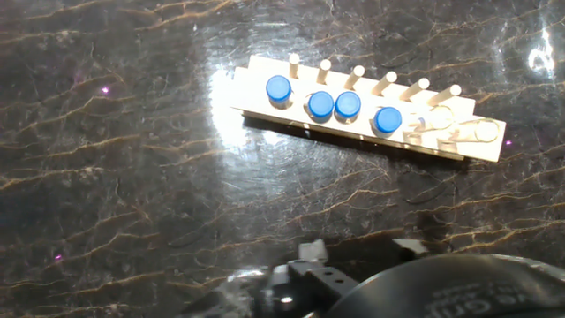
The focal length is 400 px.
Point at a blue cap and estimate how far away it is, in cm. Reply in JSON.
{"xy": [387, 119], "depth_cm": 31.5}
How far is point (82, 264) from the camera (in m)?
0.424
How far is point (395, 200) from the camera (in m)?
0.427
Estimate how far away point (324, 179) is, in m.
0.427
